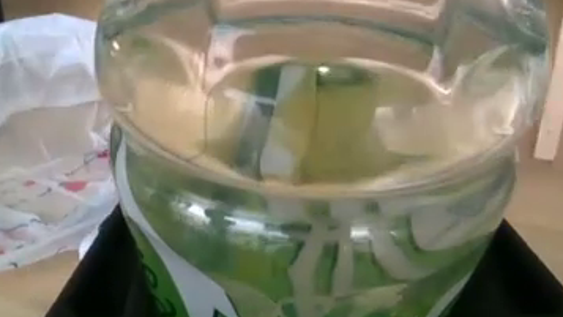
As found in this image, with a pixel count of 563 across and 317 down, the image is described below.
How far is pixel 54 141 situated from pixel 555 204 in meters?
0.51

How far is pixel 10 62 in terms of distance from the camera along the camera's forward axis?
0.56 m

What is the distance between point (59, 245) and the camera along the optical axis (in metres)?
0.39

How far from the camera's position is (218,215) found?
0.07 metres

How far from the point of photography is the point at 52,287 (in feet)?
1.18

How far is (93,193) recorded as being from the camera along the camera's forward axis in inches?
18.93

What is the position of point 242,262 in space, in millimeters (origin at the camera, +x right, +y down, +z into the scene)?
(-6, 15, 73)

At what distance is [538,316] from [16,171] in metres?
0.56

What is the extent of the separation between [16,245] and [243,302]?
39.2cm

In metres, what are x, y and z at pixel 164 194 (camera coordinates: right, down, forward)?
(-0.017, 0.005, 0.074)

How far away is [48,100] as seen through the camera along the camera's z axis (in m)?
0.61

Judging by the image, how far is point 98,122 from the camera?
0.59 meters

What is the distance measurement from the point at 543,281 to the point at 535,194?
391 millimetres

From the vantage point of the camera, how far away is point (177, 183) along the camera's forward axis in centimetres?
7.3

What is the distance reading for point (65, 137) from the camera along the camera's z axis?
1.928 ft

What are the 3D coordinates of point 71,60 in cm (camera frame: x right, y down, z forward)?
(-23.1, -10.7, 56.3)
